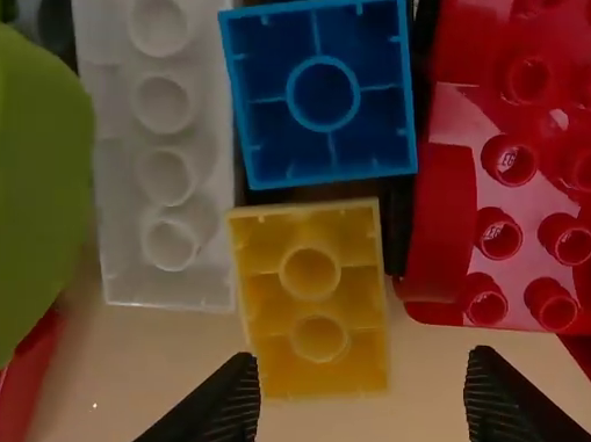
In a horizontally flipped copy of this photo, which side would the white block at pixel <131, 275> be on compared with the yellow block at pixel <319, 302>, right or left?
right

If I tell someone standing where the camera is to look right of the white block at pixel <131, 275> to find the yellow block at pixel <319, 302>, is that correct advice?
yes

